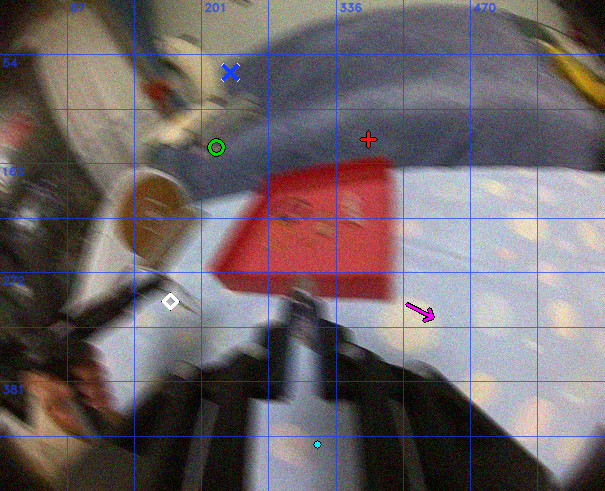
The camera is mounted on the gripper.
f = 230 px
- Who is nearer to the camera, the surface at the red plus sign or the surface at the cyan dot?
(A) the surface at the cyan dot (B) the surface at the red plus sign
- A
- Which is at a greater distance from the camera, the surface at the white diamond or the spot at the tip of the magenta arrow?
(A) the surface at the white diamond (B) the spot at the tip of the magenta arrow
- A
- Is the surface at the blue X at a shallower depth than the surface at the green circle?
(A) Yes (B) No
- B
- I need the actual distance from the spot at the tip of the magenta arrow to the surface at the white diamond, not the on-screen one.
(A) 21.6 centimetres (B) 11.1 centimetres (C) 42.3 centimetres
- C
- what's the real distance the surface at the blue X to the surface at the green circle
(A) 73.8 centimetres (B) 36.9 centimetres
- A
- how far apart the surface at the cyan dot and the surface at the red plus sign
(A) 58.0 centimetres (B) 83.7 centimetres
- B
